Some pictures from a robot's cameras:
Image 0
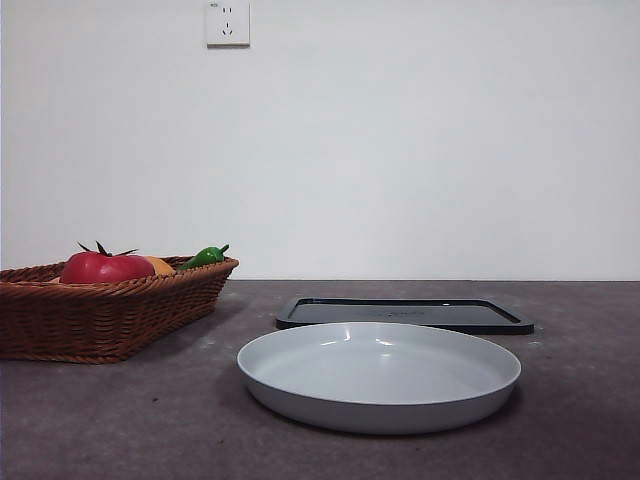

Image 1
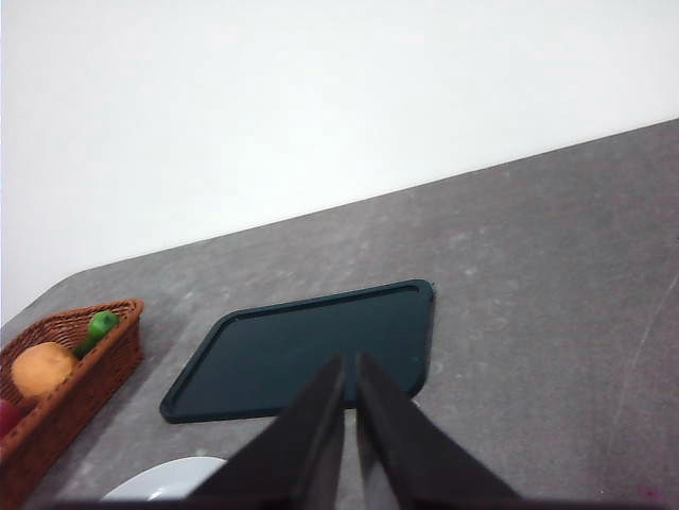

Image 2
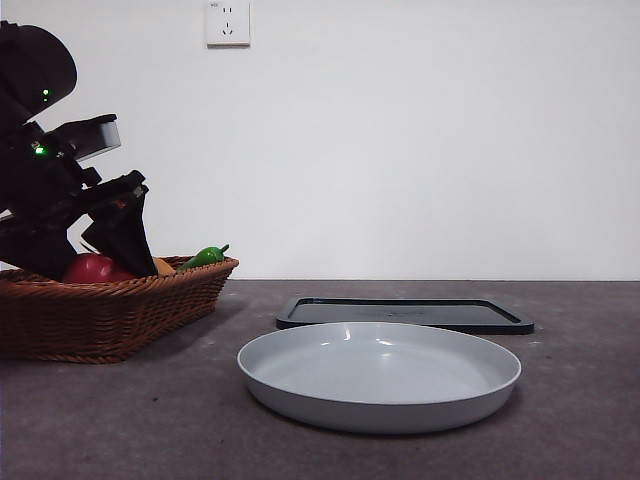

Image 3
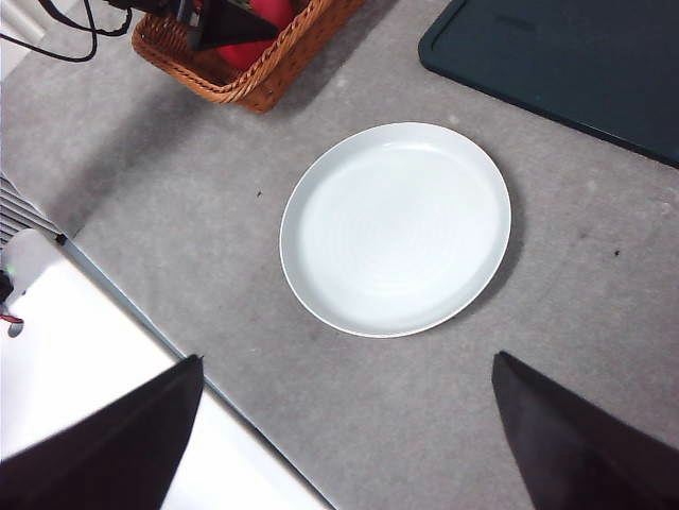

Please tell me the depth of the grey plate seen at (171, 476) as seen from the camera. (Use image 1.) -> 0.379 m
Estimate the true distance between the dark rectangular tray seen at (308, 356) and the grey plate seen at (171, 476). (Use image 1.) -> 0.152 m
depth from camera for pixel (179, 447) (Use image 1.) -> 0.424 m
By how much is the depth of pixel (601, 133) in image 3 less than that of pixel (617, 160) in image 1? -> 0.230 m
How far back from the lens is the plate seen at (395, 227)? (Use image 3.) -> 0.389 m
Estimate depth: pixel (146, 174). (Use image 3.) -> 0.512 m
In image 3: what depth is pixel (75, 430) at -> 0.085 m
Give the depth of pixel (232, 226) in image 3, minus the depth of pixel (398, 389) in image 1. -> 0.347 m
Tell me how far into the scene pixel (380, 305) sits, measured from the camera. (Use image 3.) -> 0.368 m
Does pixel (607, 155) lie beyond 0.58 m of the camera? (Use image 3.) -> no
